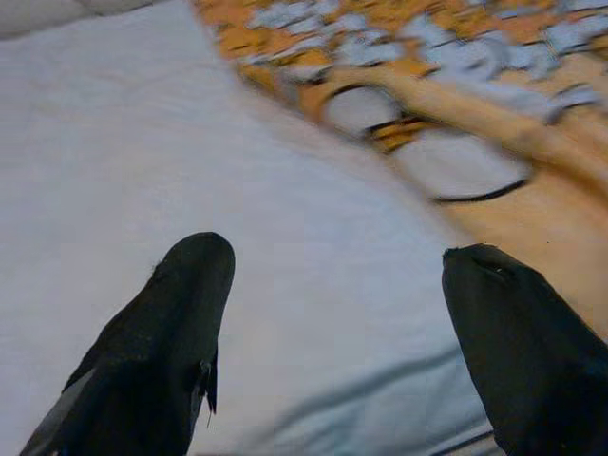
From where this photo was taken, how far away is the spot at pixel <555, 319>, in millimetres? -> Close to 66 millimetres.
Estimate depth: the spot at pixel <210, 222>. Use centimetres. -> It's 39.2 centimetres away.
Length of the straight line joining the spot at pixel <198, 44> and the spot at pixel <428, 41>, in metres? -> approx 0.447 metres
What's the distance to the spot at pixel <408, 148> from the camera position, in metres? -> That's 0.383 metres.
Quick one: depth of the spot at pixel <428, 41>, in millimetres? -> Approximately 590 millimetres.
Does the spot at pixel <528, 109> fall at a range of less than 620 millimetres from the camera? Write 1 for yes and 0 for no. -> 1
